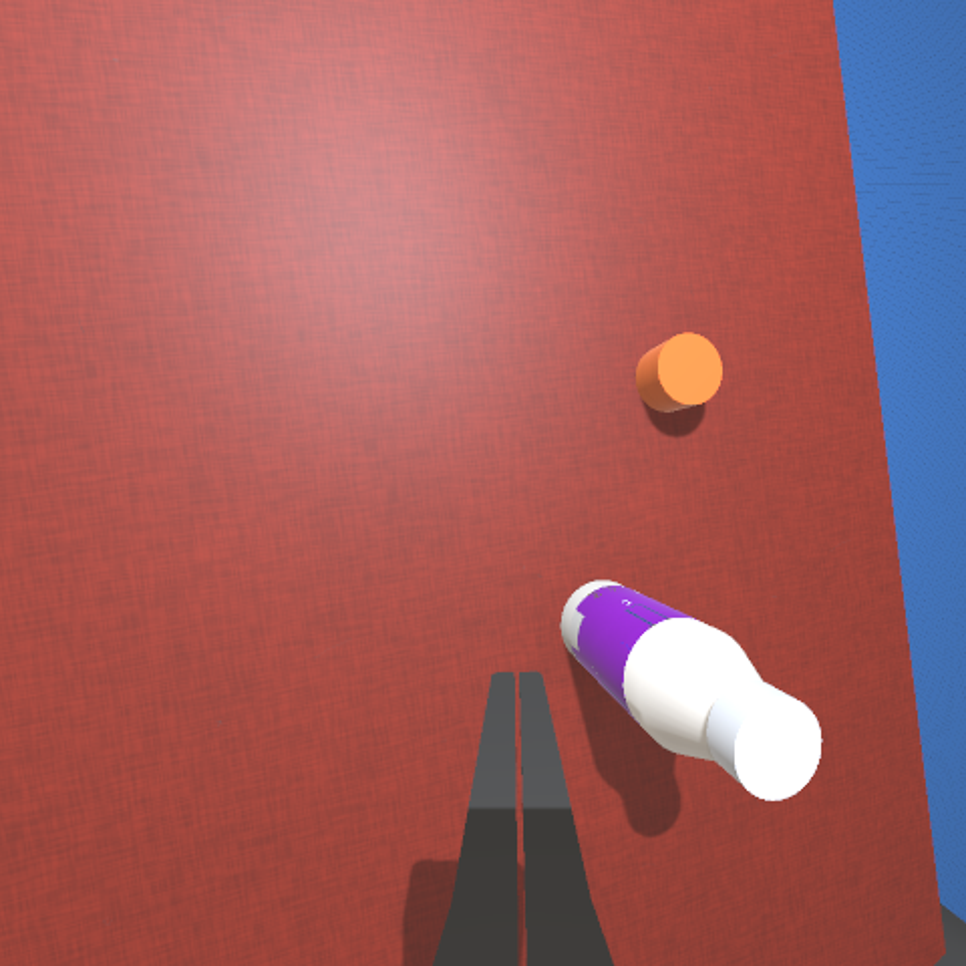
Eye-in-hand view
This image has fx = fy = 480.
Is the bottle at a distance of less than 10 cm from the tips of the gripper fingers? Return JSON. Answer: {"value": true}
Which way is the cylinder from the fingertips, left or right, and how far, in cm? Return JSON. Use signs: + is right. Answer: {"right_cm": 8.8}
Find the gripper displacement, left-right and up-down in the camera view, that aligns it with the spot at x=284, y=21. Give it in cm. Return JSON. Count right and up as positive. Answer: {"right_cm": -11.1, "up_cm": 22.6}
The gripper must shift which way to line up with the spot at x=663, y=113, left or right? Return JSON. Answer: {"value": "right"}
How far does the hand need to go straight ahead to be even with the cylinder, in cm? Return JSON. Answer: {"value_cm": 16.6}
